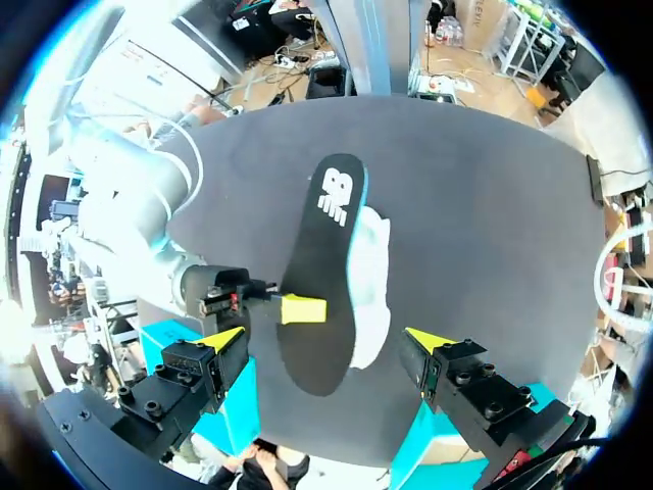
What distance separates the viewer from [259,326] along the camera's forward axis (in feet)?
1.521

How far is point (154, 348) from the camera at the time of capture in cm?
48.4

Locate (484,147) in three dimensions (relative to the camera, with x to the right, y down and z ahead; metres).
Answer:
(0.341, -0.219, 0.329)

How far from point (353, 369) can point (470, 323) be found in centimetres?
25.9

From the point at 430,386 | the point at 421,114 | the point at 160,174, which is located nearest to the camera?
the point at 430,386

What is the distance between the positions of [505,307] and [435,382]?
16.45 inches

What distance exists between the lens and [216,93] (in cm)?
139.8

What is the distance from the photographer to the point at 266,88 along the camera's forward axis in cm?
136.2

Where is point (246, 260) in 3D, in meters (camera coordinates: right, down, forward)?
(-0.181, 0.025, 0.475)

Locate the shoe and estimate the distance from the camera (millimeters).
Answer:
(377, 265), 308 millimeters

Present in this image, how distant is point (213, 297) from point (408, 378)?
1.313 ft

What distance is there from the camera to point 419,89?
2.428 ft

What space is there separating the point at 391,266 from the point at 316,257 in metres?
0.223

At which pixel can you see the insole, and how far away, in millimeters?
(321, 256), 206 millimeters

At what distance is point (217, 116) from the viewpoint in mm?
1062

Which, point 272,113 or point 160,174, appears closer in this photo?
point 160,174

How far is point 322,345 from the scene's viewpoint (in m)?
0.202

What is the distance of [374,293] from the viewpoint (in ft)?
1.011

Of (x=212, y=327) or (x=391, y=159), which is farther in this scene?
(x=391, y=159)
